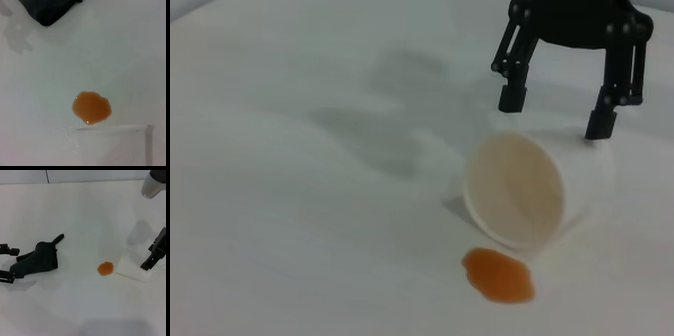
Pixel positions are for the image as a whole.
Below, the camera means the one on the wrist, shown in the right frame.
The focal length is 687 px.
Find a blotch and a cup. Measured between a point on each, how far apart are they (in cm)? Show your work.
Blotch: at (498, 275), depth ~ 39.5 cm
Cup: at (523, 189), depth ~ 42.3 cm
Offset across the image ~ 5.3 cm
Depth offset = 42.3 - 39.5 = 2.8 cm
Straight-line distance = sqrt(offset across the image**2 + depth offset**2) = sqrt(5.3**2 + 2.8**2) = 6.0 cm
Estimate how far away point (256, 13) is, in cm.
69.3
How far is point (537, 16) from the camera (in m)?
0.421
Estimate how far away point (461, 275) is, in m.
0.391
